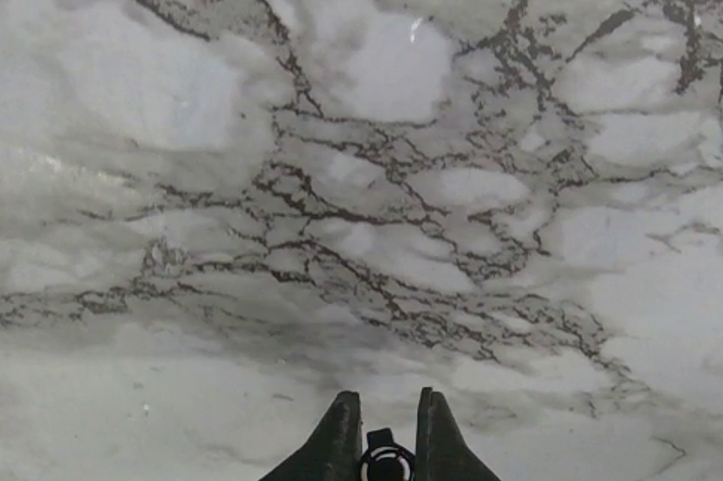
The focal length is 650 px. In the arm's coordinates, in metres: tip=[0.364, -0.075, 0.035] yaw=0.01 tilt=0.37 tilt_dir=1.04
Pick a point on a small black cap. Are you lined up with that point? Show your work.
Small black cap: pixel (386, 474)
Spot straight below the gripper: (381, 359)
Error right in the image ≈ -0.004 m
Error up in the image ≈ -0.007 m
Image right, in the arm's axes = (cos(yaw), sin(yaw)) = (cos(0.01), sin(0.01)) = (1.000, 0.010)
Image up, in the arm's axes = (-sin(yaw), cos(yaw)) = (-0.010, 1.000)
Move = error right · image right + error up · image up = -0.004 · (1.000, 0.010) + (-0.007) · (-0.010, 1.000) = (-0.004, -0.007) m
New position = tip + move = (0.364, -0.075) + (-0.004, -0.007) = (0.360, -0.082) m
Length of the move = √((-0.004)² + (-0.007)²) = 0.008 m
Lined up (within 0.02 m)? 0.008 < 0.02, so yes
